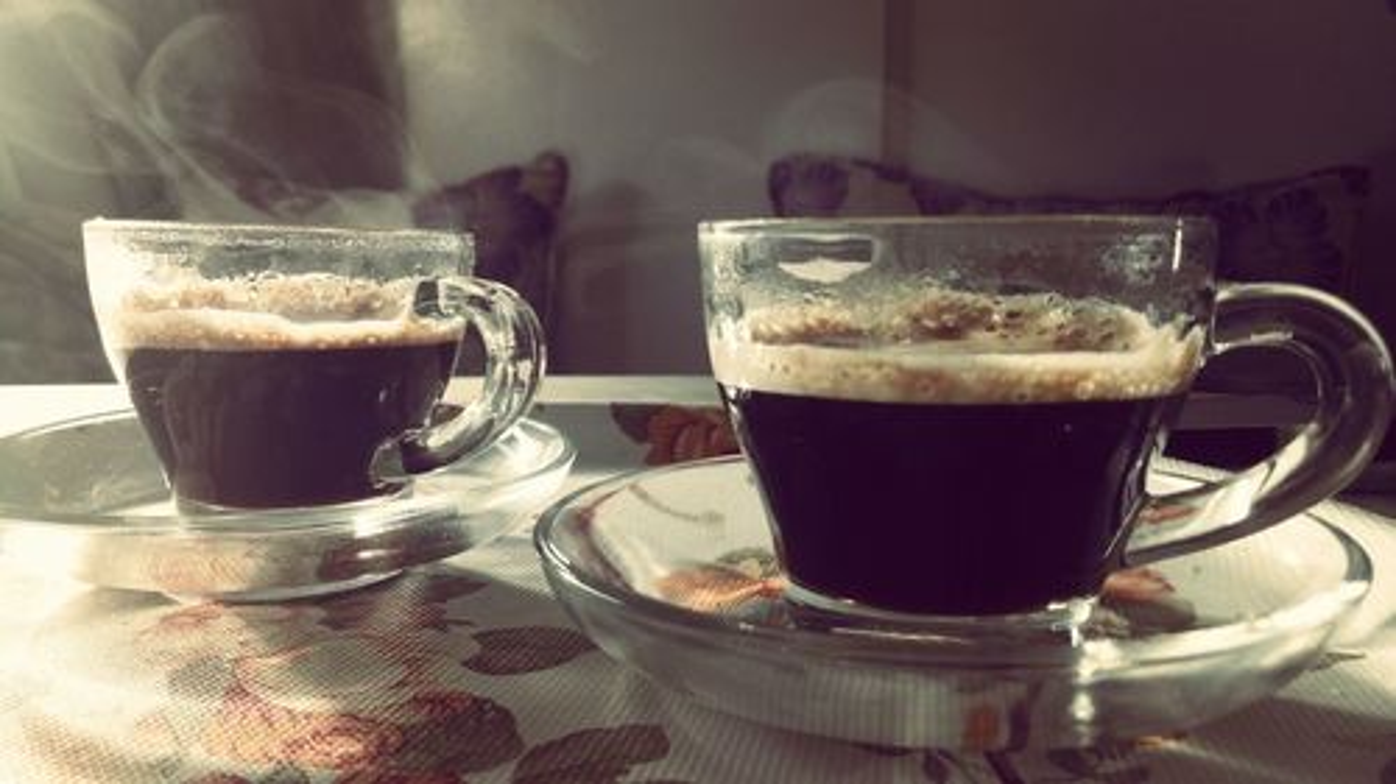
**Need the bigger of the clear glass cup with handle near (302, 358) and the glass saucer near (936, 684).**
glass saucer

**What would the glass rim near (967, 224) measure tip to tip (m)?**
0.079

**Which is the closer of the two, the clear glass cup with handle near (302, 358) or the saucer rim near (961, 648)?**
saucer rim

**Where along the depth axis is the glass rim near (967, 224), counting from the camera (m)?**
0.297

**Let me know the length of the saucer rim near (961, 648). Answer in m.**
0.102

